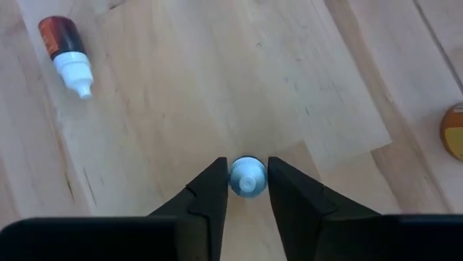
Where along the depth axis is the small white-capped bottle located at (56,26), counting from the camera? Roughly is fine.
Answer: 0.13 meters
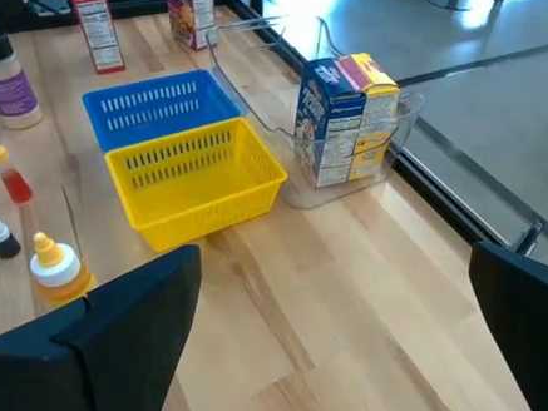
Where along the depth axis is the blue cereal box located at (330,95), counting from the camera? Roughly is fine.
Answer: 0.39 meters
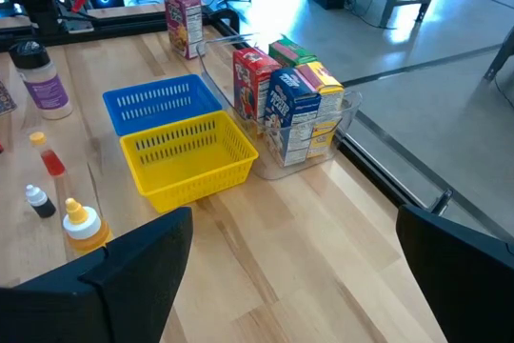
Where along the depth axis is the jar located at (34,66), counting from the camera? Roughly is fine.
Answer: 0.44 meters
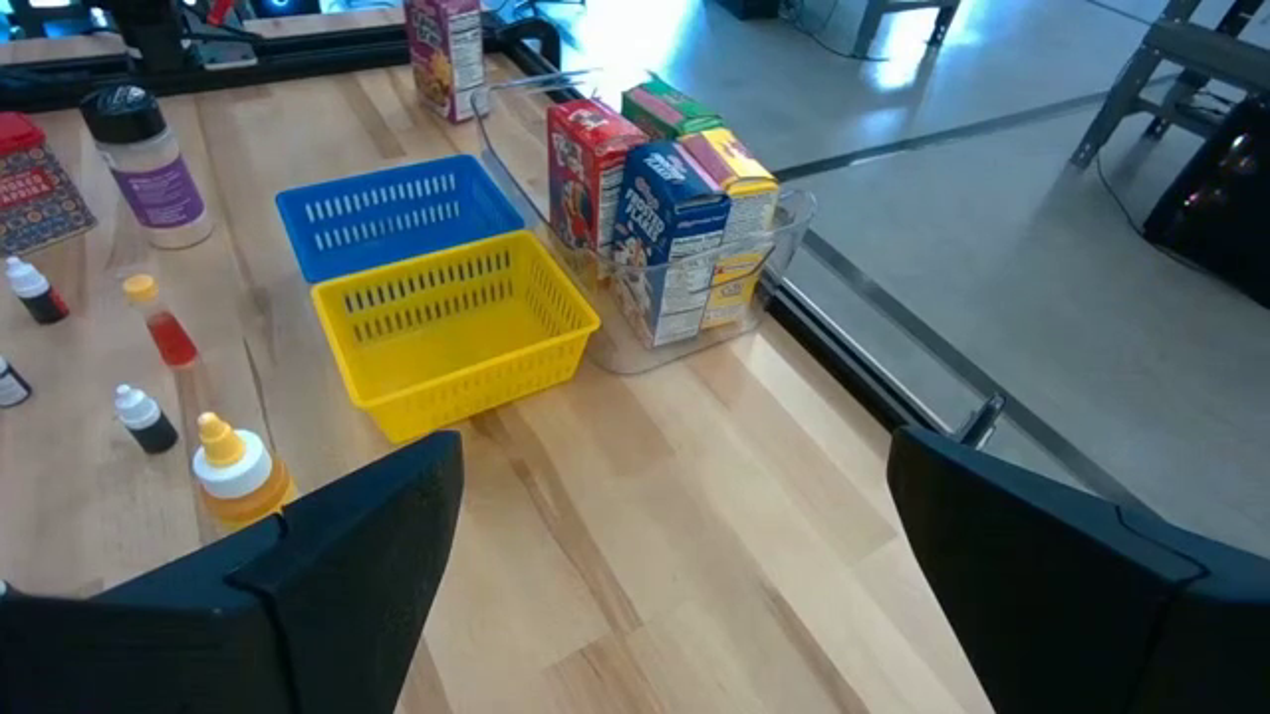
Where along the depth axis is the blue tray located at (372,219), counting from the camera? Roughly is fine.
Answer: 0.51 meters
